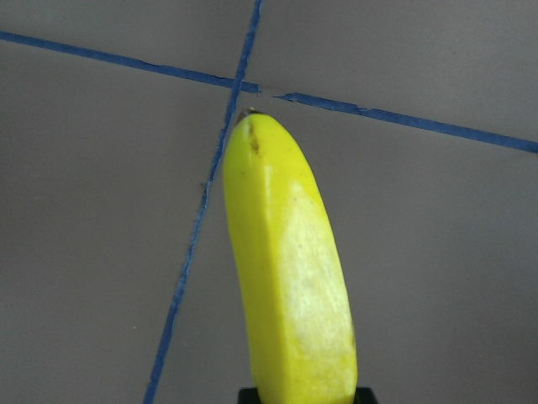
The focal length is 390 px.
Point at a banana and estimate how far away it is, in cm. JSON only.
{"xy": [294, 294], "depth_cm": 12.4}
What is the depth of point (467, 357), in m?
0.347
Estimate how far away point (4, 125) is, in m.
0.438
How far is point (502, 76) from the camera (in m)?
0.366
